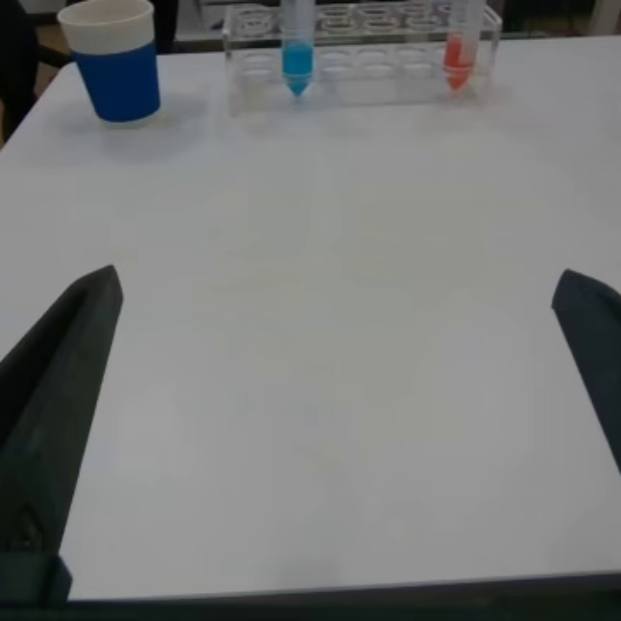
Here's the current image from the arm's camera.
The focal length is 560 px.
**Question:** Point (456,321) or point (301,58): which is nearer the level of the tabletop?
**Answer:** point (456,321)

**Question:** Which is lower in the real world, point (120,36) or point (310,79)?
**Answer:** point (310,79)

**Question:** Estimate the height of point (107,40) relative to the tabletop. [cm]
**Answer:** 7.8 centimetres

